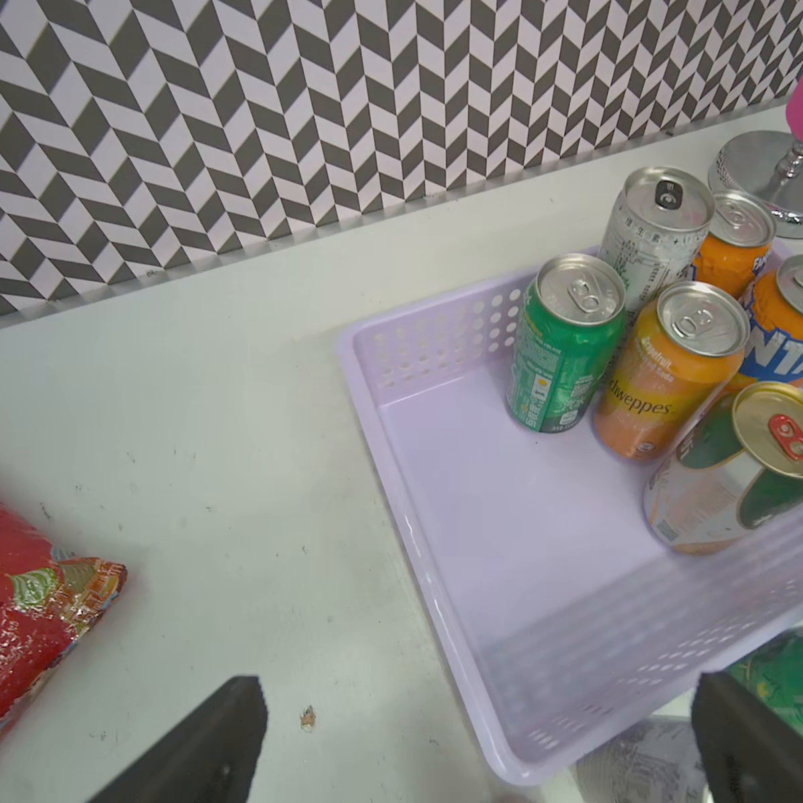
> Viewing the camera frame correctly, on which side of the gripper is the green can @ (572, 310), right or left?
right
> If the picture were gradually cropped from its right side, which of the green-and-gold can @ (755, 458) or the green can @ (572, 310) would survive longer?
the green can
